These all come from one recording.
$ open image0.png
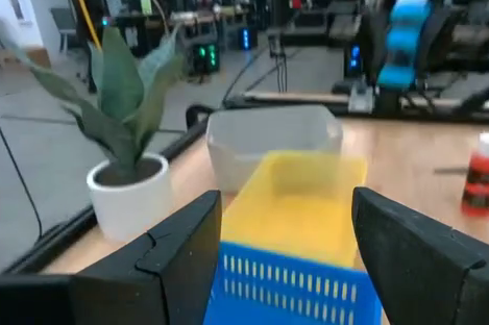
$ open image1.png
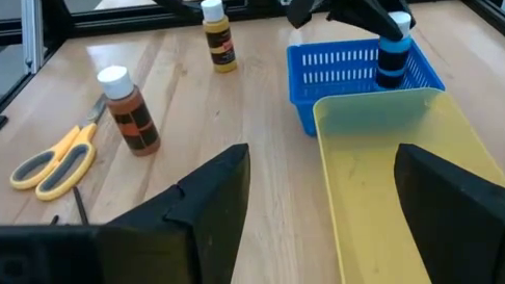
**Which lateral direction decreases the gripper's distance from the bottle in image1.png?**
left

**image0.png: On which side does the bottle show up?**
right

